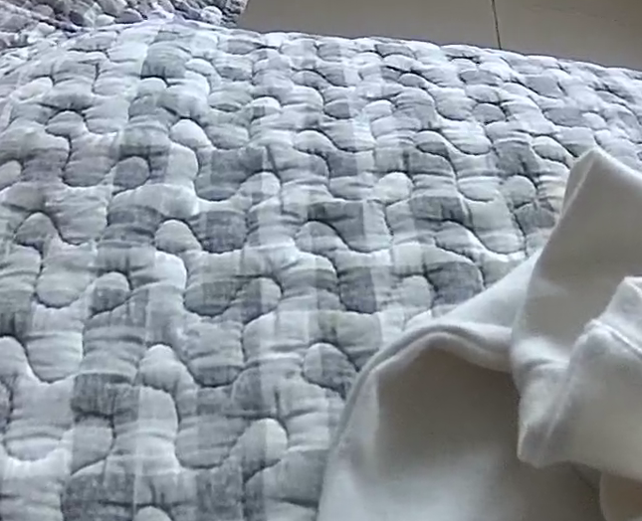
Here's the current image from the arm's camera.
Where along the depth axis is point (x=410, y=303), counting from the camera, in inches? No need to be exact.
about 9 in
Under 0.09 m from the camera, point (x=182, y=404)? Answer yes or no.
no
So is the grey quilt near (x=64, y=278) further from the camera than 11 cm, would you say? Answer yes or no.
yes
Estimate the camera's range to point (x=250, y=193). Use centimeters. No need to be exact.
about 26 cm
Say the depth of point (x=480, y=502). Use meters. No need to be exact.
about 0.17 m
